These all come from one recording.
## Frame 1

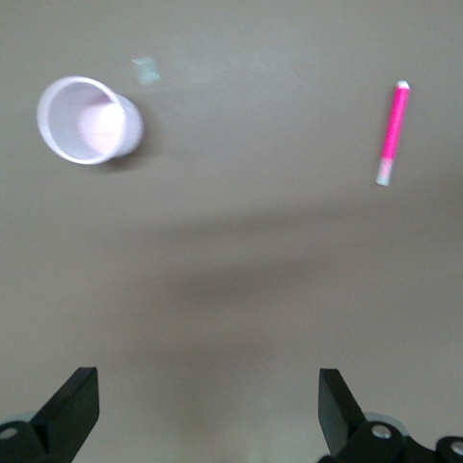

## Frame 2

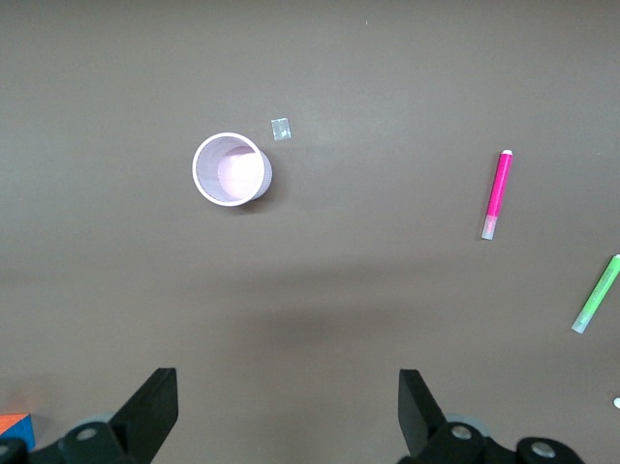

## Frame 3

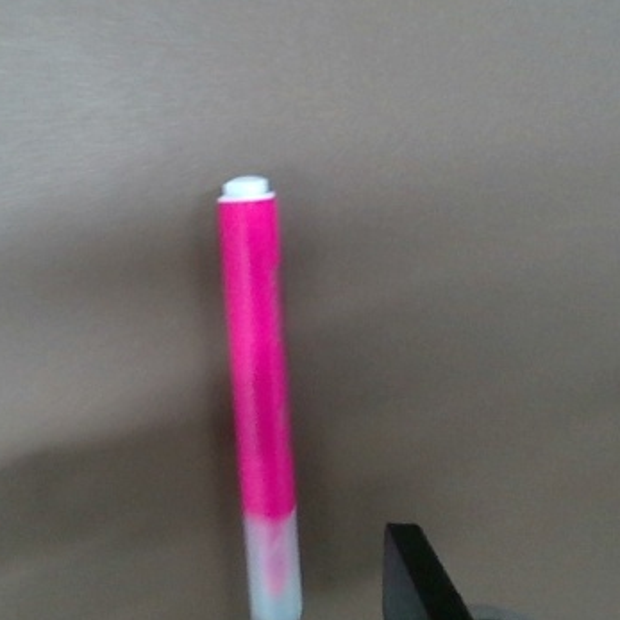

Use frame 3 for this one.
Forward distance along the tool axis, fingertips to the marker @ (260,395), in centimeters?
2.4 cm.
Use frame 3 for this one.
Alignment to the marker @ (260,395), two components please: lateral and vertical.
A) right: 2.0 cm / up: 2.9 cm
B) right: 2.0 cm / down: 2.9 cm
A) right: 2.0 cm / up: 2.9 cm
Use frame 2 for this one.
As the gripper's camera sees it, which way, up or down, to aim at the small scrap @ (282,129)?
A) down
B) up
B) up
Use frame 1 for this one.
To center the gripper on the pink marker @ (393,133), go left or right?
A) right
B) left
A) right
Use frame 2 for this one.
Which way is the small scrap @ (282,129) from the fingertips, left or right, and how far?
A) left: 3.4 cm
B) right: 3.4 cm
A) left: 3.4 cm
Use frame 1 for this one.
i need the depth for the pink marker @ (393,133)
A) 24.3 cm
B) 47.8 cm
B) 47.8 cm
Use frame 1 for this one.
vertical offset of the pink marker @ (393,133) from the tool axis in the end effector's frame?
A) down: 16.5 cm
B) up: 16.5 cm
B) up: 16.5 cm
